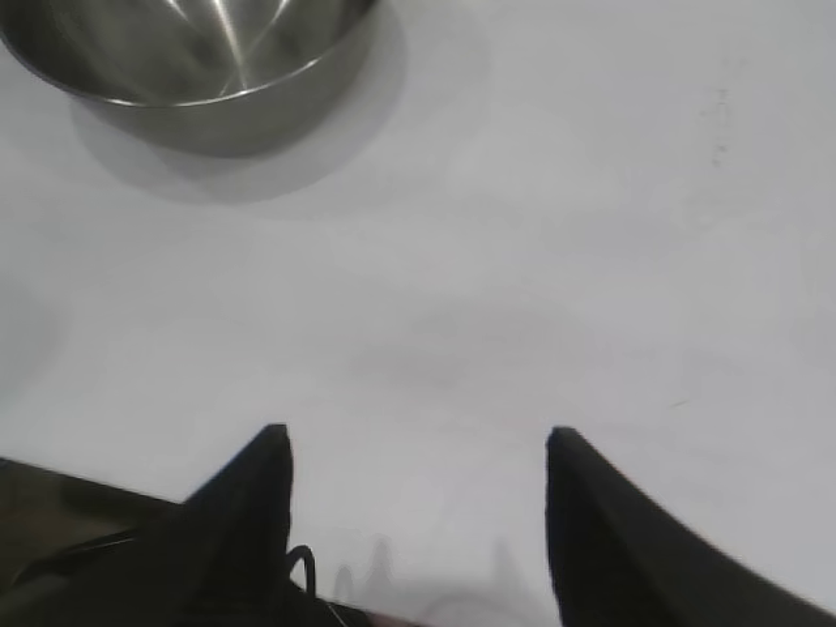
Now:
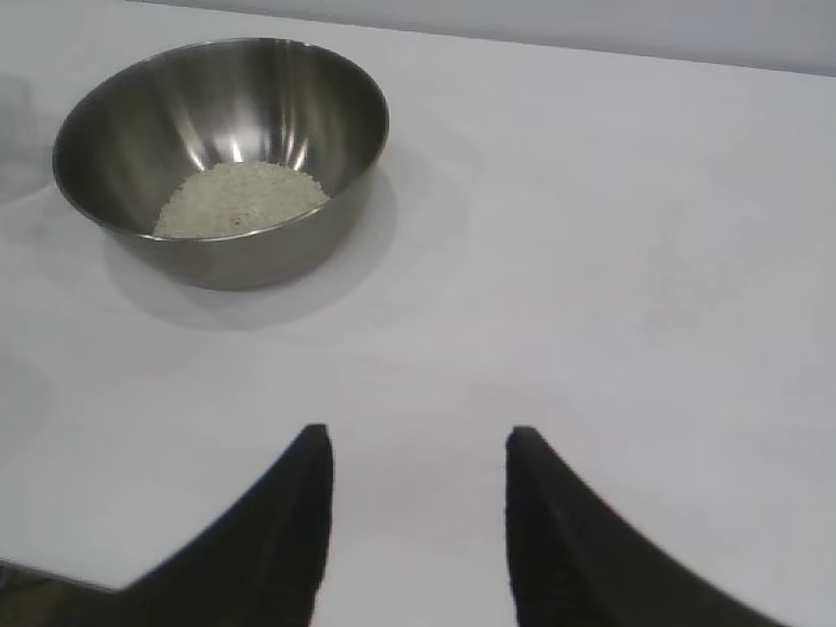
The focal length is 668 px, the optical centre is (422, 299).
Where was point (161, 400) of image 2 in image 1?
[153, 286]
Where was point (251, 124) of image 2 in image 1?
out of view
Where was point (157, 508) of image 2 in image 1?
[160, 405]
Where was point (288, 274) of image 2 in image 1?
[282, 139]
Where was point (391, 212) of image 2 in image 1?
[398, 56]
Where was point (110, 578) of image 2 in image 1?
[118, 477]
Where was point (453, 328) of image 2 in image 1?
[473, 199]
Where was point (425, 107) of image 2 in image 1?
out of view
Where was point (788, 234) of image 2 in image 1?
out of view
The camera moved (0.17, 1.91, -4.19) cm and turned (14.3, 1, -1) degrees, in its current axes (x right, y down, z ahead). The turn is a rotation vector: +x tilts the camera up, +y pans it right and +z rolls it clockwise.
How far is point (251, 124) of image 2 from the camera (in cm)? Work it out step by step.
Same point in image 1: out of view, so can't triangulate
Depth: about 47.5 cm
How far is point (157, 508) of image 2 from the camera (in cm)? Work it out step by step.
Same point in image 1: (160, 405)
Lens distortion: small
Without the rotation = (160, 405) rotated by (-14.3, -1, 1) degrees = (123, 583)
Parallax in y = 583 - 508 = 75 px
Pixels from centre = 583 - 299 = 284 px
Depth = (focal length * move down - pixels from centre * move ahead) / parallax = (668 * 1.91 - 284 * (-4.19)) / 75 = (1275.88 - (-1189.96)) / 75 = 2465.84 / 75 = 32.9 cm
